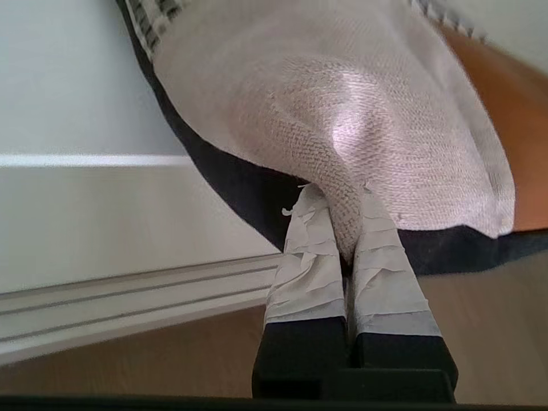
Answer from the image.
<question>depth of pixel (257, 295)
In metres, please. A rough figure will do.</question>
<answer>0.79 m</answer>
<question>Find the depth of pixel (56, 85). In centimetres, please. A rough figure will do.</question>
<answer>31 cm</answer>
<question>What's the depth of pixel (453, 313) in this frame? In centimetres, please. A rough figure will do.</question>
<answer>116 cm</answer>
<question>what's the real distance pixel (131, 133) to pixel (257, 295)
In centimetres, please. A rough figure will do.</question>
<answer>53 cm</answer>
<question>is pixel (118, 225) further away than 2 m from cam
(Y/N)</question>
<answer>N</answer>
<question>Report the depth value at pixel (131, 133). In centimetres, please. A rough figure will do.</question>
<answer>33 cm</answer>
